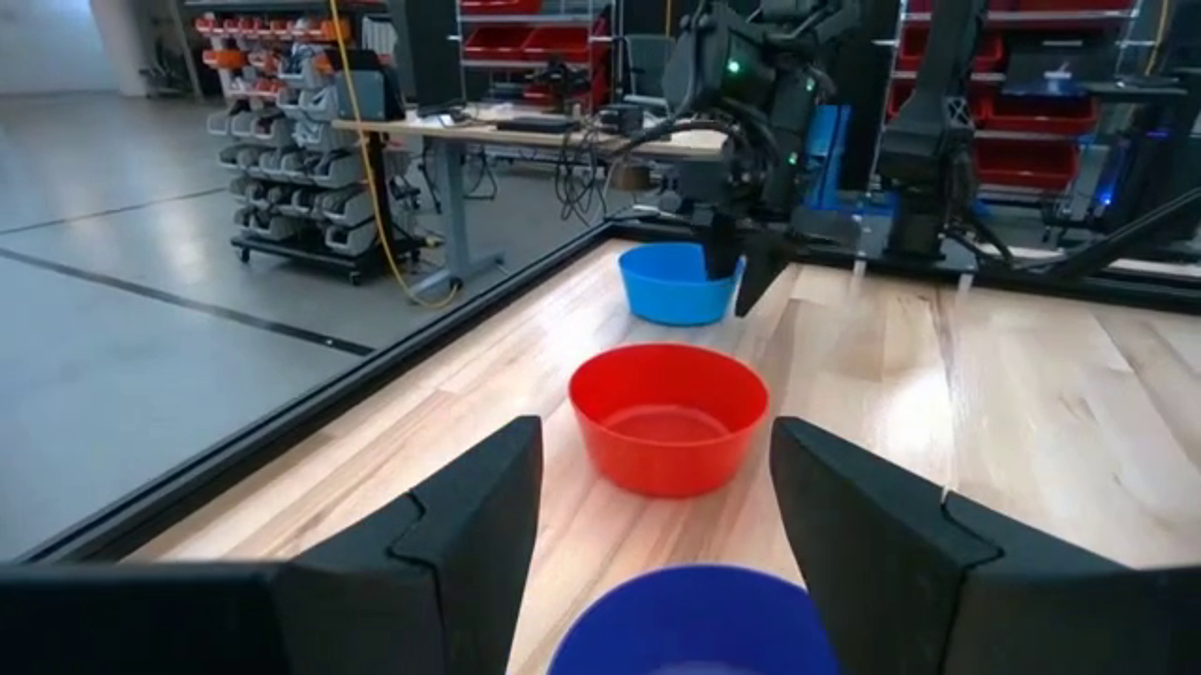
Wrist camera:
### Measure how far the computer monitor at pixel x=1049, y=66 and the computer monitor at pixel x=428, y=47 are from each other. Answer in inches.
142.5

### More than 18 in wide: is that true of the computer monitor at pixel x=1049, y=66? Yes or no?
no

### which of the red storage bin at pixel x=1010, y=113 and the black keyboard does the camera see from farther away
red storage bin

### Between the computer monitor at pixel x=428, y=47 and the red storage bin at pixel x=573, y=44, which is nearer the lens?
computer monitor

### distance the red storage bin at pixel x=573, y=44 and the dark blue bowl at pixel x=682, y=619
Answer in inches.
187.7

